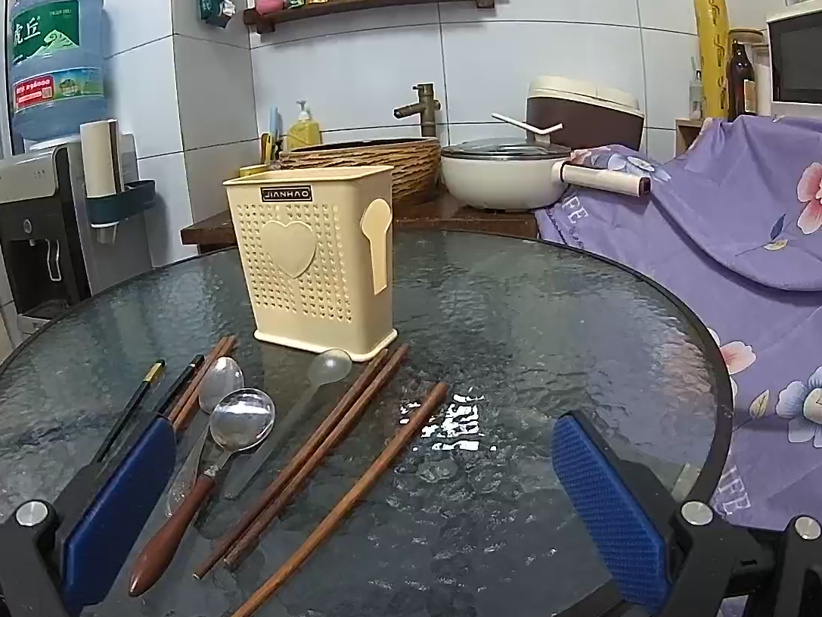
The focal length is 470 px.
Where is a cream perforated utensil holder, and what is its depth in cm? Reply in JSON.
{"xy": [313, 232], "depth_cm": 37.3}
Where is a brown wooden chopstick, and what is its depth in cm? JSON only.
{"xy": [296, 461], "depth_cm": 26.9}
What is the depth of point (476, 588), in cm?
17.4
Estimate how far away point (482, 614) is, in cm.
16.0
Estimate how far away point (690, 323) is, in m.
0.39
